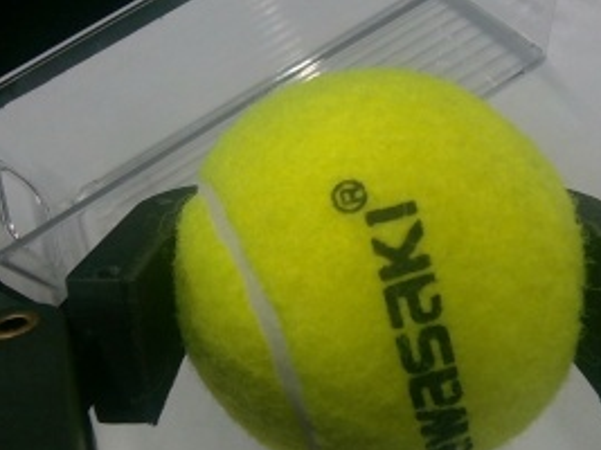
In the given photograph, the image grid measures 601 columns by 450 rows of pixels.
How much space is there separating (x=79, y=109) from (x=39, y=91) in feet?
0.276

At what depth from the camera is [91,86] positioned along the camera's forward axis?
1.091ft

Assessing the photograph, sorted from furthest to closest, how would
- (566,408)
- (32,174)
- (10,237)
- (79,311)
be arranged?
(32,174) → (10,237) → (566,408) → (79,311)

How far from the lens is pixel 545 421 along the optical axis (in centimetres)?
16.2

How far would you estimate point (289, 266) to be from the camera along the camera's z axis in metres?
0.051

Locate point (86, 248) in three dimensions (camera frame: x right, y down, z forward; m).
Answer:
(-0.110, 0.012, 0.260)

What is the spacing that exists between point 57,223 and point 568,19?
26.2 cm

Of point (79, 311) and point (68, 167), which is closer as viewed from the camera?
point (79, 311)

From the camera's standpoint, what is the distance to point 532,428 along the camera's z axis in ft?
0.533

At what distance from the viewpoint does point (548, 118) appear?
22.4cm

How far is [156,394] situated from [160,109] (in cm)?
25.3

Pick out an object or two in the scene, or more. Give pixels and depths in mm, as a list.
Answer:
- tray (226, 95): 290 mm
- ball (377, 268): 49 mm

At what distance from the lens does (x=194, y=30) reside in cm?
33.4

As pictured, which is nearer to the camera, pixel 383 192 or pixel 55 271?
pixel 383 192

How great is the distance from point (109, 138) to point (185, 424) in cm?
18.1

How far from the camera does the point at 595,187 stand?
0.655ft

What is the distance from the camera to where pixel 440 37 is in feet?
0.872

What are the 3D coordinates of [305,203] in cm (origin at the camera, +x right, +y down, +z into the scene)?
(0.1, -0.2, 5.1)
